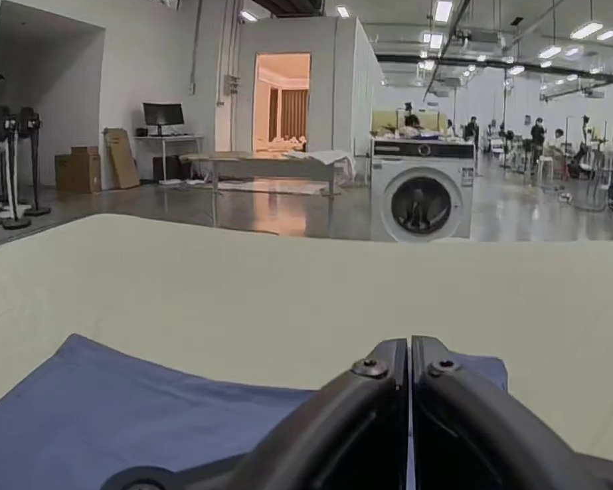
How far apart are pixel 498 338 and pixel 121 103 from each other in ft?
19.95

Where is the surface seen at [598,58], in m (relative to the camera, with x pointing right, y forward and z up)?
(6.420, 5.903, 4.115)

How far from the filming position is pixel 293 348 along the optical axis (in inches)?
21.64

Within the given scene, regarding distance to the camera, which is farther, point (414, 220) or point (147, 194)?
point (147, 194)

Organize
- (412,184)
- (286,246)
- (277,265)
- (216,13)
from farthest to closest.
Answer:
(216,13) → (412,184) → (286,246) → (277,265)

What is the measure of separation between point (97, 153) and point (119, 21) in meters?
1.95

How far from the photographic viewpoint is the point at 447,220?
2023 millimetres

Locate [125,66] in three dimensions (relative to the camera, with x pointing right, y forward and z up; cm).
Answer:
(-295.2, 509.1, 250.9)

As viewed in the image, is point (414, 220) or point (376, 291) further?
point (414, 220)

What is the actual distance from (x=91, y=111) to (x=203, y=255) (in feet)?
17.12

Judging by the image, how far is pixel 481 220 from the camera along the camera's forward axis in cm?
360.9

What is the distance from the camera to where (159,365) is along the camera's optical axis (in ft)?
1.58

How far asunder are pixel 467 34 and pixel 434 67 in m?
1.13

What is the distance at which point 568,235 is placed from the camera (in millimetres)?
2859

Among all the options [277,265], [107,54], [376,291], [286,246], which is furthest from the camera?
[107,54]

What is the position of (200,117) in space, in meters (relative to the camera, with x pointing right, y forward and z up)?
(-1.983, 6.464, 2.162)

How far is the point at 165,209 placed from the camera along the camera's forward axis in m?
4.18

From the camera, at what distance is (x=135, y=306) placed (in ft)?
2.18

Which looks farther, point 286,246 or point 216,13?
point 216,13

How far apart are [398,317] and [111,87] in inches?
228.57

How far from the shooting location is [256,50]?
6.58m

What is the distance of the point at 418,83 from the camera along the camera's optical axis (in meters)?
7.17

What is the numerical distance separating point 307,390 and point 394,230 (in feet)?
5.73
